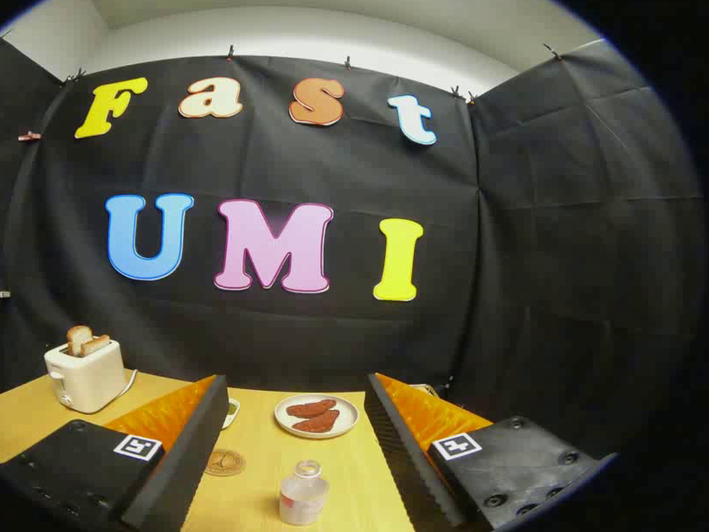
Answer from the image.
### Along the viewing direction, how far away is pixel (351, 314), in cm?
Depth: 86.3 cm.

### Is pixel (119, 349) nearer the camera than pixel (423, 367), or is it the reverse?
pixel (119, 349)

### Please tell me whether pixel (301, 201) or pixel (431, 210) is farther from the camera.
The more distant is pixel (431, 210).

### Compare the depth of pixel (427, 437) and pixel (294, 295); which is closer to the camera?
Pixel (427, 437) is nearer the lens.

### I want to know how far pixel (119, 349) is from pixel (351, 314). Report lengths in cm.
The distance is about 67.5 cm.

